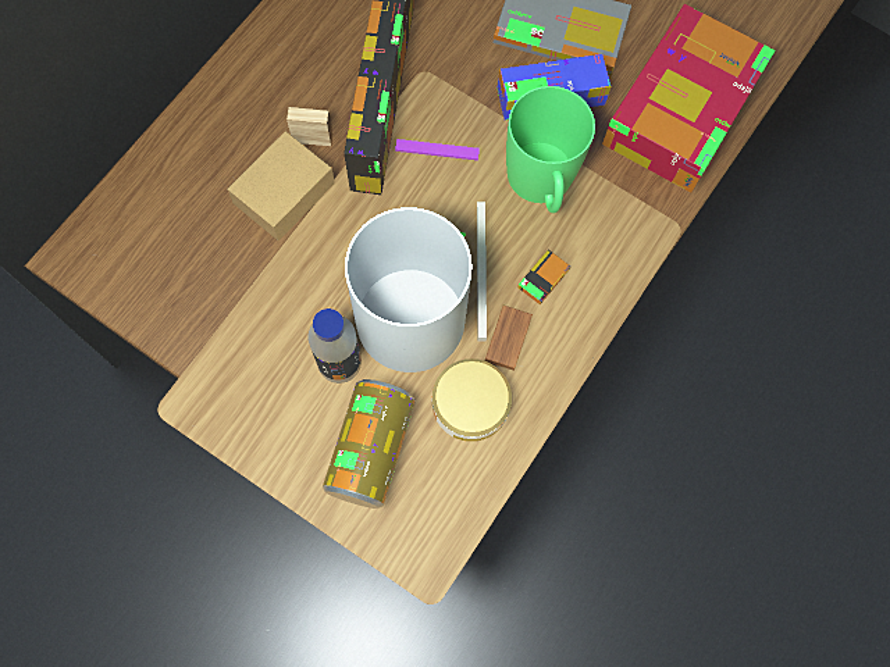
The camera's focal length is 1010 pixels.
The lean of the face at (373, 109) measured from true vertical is 90 deg.
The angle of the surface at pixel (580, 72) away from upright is 90 deg.
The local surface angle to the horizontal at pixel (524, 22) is 0 deg.
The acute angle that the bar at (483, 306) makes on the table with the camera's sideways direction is 90 deg.
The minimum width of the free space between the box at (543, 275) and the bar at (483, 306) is 4 centimeters.
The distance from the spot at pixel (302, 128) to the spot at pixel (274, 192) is 9 centimeters.
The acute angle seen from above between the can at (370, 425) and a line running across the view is 74 deg.
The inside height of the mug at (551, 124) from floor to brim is 11 centimeters.
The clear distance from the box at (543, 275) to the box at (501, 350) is 2 centimeters.
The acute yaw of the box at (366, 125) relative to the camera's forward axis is 4 deg.
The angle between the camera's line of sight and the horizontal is 73 deg.
